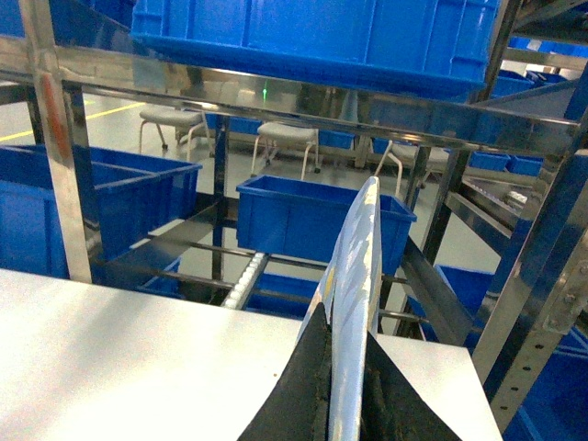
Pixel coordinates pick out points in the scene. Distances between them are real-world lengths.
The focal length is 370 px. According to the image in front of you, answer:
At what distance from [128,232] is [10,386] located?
0.46 meters

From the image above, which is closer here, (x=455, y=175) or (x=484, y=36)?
(x=484, y=36)

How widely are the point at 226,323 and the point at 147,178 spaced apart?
497 mm

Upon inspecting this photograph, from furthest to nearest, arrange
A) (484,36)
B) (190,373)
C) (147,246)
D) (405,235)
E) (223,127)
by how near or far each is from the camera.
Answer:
1. (223,127)
2. (405,235)
3. (147,246)
4. (190,373)
5. (484,36)

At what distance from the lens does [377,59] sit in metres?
0.41

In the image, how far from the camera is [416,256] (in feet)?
3.34

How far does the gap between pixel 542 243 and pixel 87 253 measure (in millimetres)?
659

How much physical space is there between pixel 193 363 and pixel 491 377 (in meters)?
0.52

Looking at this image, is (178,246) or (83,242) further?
(178,246)

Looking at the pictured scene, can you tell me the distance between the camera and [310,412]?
0.208 ft

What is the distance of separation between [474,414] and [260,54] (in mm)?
514

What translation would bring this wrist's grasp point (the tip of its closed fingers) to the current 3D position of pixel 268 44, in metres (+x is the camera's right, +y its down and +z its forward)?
(-0.047, -0.232, 0.313)

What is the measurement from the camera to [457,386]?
0.51m

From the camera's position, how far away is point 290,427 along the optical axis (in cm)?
6.0

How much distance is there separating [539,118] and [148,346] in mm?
561

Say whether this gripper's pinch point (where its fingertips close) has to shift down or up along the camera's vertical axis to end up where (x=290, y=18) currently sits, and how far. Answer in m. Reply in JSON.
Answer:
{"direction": "up", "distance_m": 0.257}

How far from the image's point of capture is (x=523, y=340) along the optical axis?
592 millimetres

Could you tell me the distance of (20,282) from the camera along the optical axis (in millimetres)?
571

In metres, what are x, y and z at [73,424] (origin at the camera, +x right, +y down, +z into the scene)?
(-0.245, 0.210, 0.391)

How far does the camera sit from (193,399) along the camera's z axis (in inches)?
17.14

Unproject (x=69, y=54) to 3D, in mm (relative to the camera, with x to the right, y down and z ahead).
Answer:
(-278, -209, 436)

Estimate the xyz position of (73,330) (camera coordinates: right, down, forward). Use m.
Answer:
(-0.314, 0.140, 0.504)

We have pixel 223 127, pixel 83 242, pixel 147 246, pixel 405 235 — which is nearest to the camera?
pixel 83 242

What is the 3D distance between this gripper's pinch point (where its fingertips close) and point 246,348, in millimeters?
443

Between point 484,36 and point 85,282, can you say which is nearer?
point 484,36

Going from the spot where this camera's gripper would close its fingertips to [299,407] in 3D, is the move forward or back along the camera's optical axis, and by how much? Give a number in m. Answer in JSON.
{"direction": "back", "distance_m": 0.037}

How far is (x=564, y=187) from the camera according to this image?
0.45 meters
